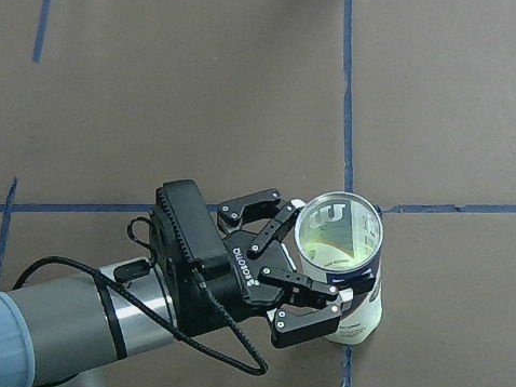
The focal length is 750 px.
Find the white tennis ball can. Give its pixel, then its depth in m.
(340, 235), 0.740 m
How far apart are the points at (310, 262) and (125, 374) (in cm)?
29.3
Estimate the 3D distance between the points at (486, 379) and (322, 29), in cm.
50.5
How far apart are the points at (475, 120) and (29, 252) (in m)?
0.56
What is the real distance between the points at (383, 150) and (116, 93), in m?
0.34
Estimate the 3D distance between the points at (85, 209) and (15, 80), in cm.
21.6
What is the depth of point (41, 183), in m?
0.90
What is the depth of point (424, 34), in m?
0.98
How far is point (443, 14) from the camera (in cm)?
99.7
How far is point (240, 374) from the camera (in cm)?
82.3
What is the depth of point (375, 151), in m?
0.93
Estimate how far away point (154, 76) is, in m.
0.96
